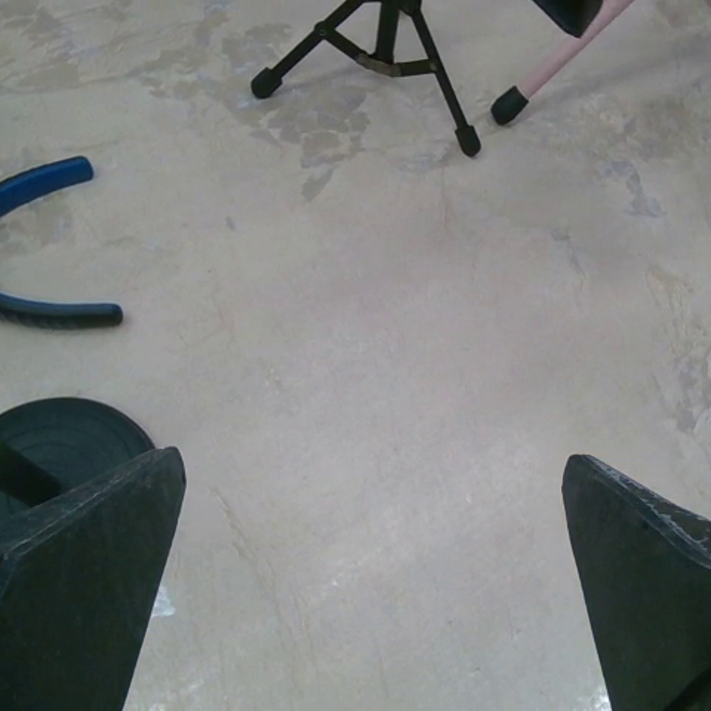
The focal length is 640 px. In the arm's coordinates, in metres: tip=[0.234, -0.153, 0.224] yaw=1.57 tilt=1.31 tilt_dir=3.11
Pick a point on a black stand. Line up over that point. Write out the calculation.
Black stand: at (379, 62)
Where the gripper would land: (337, 587)
Error right in the picture ≈ 0.010 m
Error up in the picture ≈ 0.362 m
Picture right, in the arm's axes = (cos(yaw), sin(yaw)) = (cos(1.57), sin(1.57)) = (0.001, 1.000)
Picture up, in the arm's axes = (-sin(yaw), cos(yaw)) = (-1.000, 0.001)
Move = error right × picture right + error up × picture up = 0.010 × (0.001, 1.000) + 0.362 × (-1.000, 0.001) = (-0.362, 0.010) m
New position = tip + move = (0.234, -0.153) + (-0.362, 0.010) = (-0.128, -0.143) m
Distance to move = √((-0.362)² + 0.010²) = 0.362 m
Lined up before moving (within 0.02 m)? 0.362 ≥ 0.02, so no
